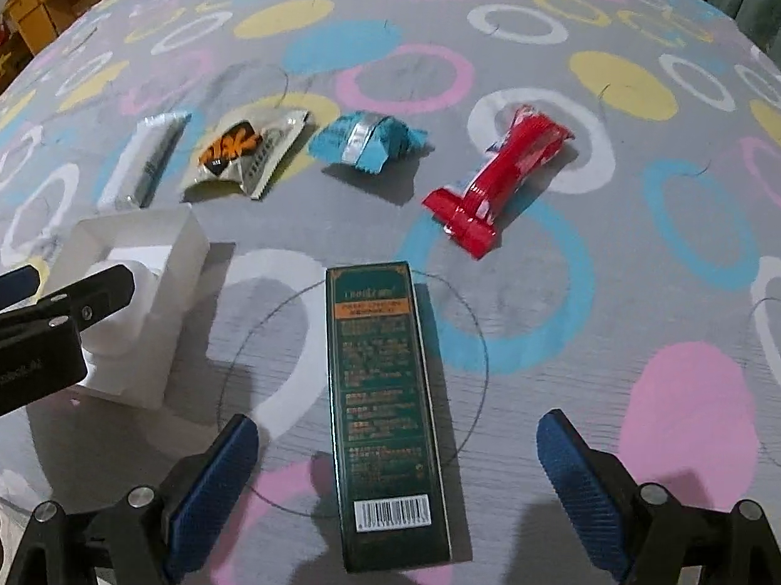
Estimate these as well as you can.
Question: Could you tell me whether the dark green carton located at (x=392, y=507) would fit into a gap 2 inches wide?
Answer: yes

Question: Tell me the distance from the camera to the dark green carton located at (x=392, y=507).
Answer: approximately 5 inches

